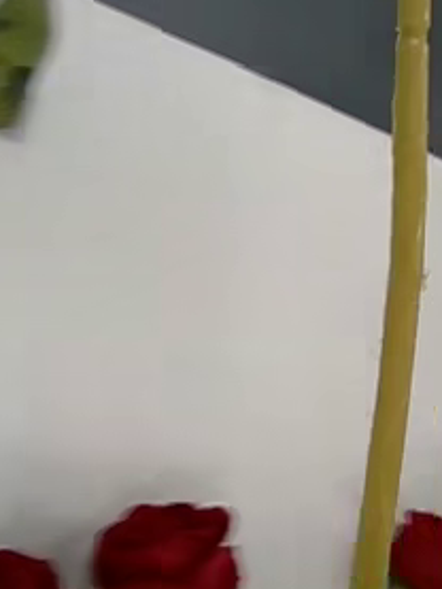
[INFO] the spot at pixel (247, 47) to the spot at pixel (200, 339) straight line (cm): 130.0
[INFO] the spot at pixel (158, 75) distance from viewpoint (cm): 58.5
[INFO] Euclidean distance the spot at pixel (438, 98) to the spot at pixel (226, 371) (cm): 170.2
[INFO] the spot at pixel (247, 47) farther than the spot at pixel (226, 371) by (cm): 117.9
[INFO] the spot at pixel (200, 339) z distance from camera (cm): 55.1
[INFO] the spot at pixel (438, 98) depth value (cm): 207.8
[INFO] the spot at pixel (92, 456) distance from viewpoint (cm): 48.6
